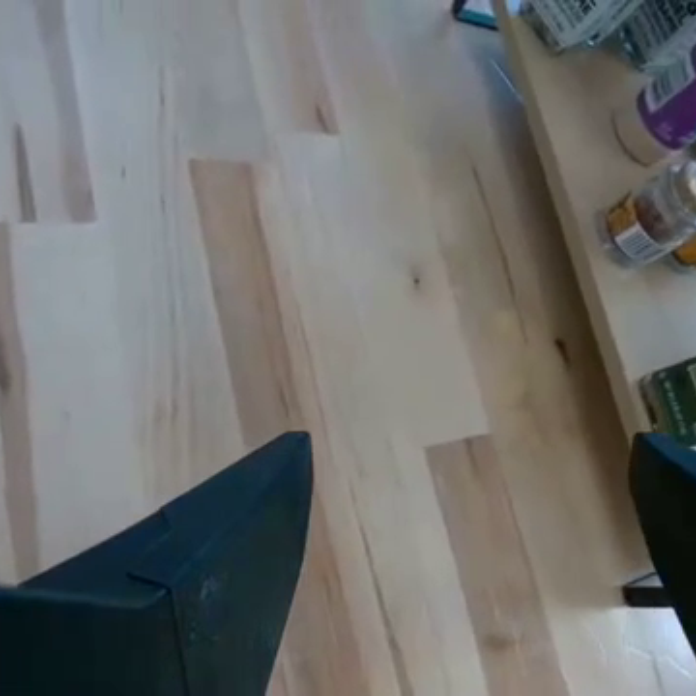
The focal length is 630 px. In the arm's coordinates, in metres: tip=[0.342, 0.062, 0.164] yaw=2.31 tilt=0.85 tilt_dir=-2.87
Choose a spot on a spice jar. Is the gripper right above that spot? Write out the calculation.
Spice jar: at (677, 203)
Going straight down, the gripper lands at: (241, 537)
Offset right in the image ≈ 0.185 m
Offset up in the image ≈ 0.168 m
Image right, in the arm's axes = (cos(yaw), sin(yaw)) = (cos(2.31), sin(2.31)) = (-0.674, 0.739)
Image up, in the arm's axes = (-sin(yaw), cos(yaw)) = (-0.739, -0.674)
Move = offset right × image right + offset up × image up = 0.185 × (-0.674, 0.739) + 0.168 × (-0.739, -0.674) = (-0.249, 0.023) m
Goal = tip + move = (0.342, 0.062) + (-0.249, 0.023) = (0.093, 0.085) m
Distance to move = √((-0.249)² + 0.023²) = 0.250 m
Lined up (within 0.02 m)? 0.250 ≥ 0.02, so no
